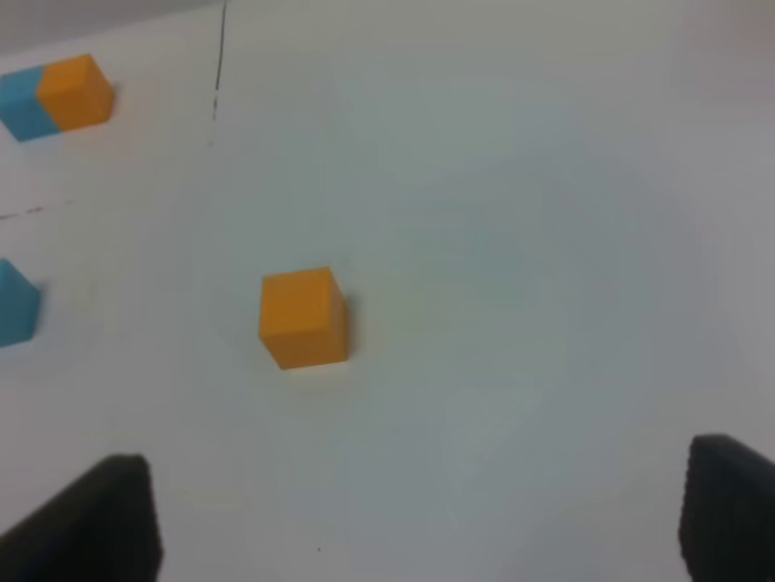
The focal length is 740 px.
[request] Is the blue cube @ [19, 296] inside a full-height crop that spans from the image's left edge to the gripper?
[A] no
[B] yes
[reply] [B] yes
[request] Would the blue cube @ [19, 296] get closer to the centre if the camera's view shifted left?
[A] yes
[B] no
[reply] [A] yes
